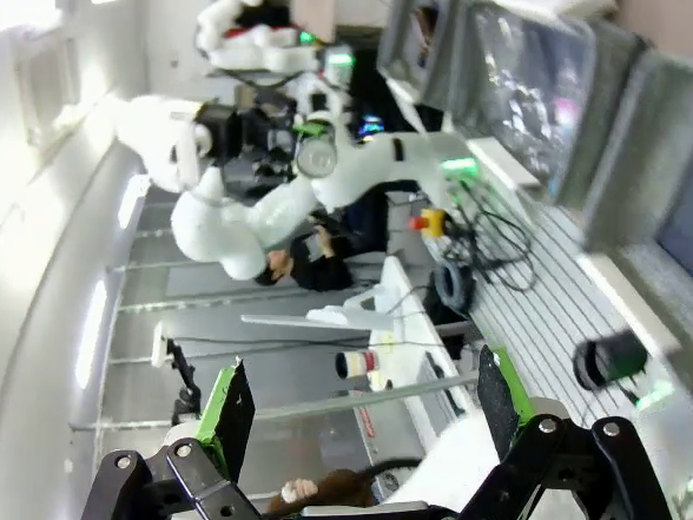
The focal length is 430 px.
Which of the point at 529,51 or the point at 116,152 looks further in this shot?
the point at 116,152

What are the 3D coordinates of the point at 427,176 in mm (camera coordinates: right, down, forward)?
(189, -197, 991)

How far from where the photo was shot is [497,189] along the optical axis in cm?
89.8

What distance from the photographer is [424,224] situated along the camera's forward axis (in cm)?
113.8

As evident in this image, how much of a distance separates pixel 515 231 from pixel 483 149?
34.9 cm

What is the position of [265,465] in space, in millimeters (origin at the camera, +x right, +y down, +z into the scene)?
(-520, 1318, 2536)

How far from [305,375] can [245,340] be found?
21.96 inches

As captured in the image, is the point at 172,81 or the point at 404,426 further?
the point at 172,81

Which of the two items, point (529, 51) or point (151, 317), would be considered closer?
point (529, 51)

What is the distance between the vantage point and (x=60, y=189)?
2.481 metres

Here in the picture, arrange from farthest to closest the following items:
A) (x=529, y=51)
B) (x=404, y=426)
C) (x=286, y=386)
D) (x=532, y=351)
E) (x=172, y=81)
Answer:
(x=172, y=81) → (x=286, y=386) → (x=404, y=426) → (x=532, y=351) → (x=529, y=51)

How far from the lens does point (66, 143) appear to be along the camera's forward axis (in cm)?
256.6

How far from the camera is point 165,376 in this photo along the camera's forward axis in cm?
284.5

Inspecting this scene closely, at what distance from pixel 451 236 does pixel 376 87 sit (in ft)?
3.638

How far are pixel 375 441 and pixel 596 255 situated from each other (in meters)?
0.846

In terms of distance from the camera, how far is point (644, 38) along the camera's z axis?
34.7 centimetres

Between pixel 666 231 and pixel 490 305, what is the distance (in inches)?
25.09

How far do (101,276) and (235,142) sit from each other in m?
3.302

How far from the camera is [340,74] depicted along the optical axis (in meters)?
1.837

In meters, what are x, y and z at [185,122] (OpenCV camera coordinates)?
(-0.214, -0.185, 0.530)

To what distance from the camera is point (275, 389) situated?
297.4cm

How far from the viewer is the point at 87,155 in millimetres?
2994

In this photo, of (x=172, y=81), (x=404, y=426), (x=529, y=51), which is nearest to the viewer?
(x=529, y=51)
